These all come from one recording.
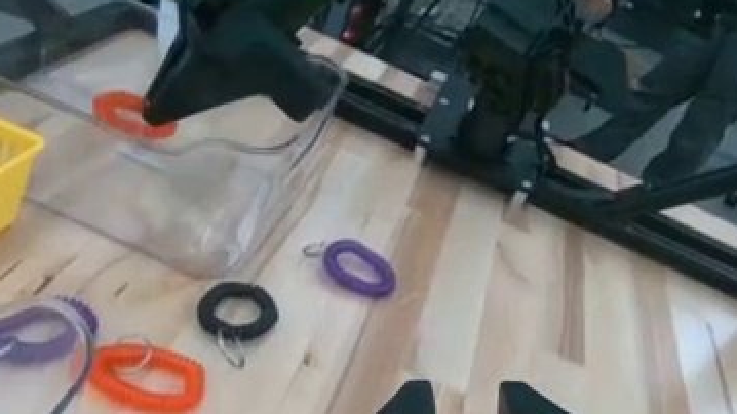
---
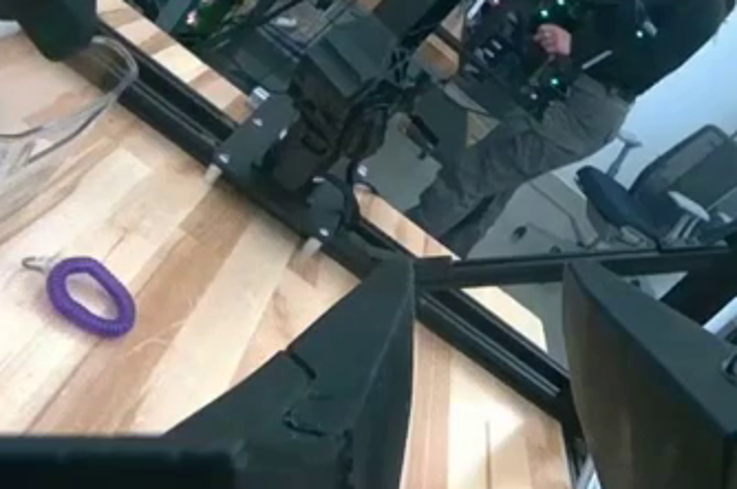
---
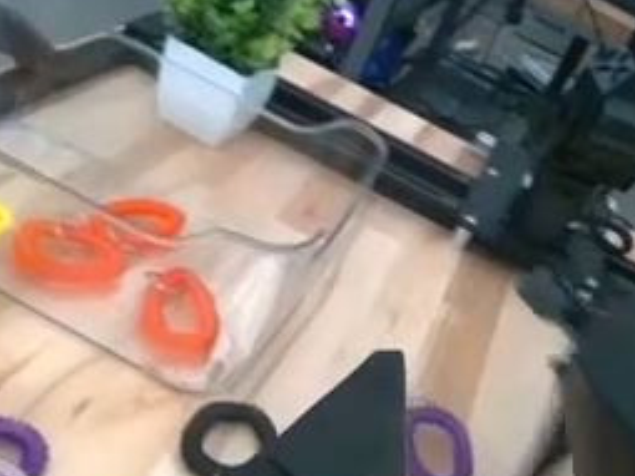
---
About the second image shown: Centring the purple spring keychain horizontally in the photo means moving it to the right.
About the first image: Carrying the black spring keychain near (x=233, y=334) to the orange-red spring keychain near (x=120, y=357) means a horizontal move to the left in the frame.
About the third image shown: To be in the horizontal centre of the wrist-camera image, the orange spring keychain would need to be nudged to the right.
